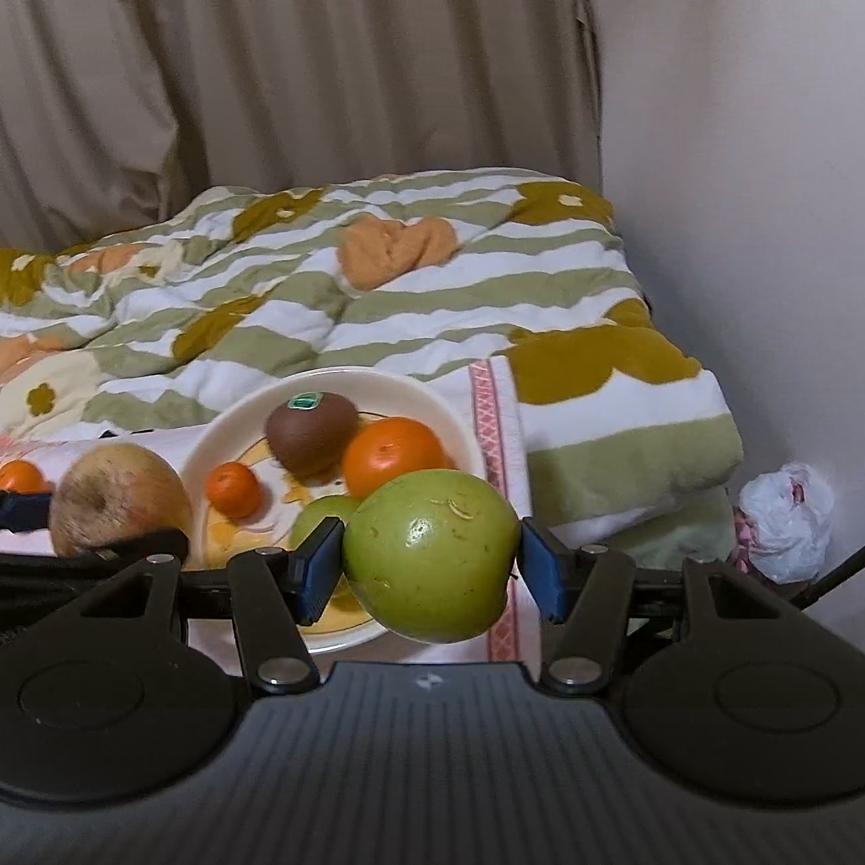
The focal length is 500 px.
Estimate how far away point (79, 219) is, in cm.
115.3
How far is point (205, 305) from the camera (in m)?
0.86
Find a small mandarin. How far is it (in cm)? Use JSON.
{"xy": [232, 490], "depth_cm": 28.6}
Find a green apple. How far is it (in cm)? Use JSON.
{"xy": [431, 554], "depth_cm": 11.4}
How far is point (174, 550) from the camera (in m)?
0.18
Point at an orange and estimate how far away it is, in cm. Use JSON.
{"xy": [394, 456], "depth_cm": 26.2}
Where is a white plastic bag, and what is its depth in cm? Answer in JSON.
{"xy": [783, 523], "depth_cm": 50.1}
